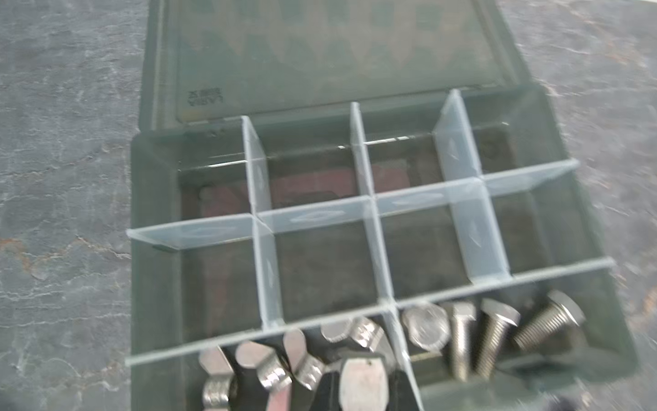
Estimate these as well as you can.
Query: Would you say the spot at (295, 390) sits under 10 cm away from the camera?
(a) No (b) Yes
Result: (a) No
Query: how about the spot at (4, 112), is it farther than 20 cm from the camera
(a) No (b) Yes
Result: (b) Yes
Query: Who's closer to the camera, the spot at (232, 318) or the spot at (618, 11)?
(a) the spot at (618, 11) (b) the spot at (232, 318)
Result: (b) the spot at (232, 318)
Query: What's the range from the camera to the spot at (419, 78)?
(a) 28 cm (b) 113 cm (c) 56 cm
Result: (a) 28 cm
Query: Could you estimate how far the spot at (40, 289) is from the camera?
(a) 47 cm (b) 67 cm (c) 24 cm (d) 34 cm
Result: (c) 24 cm
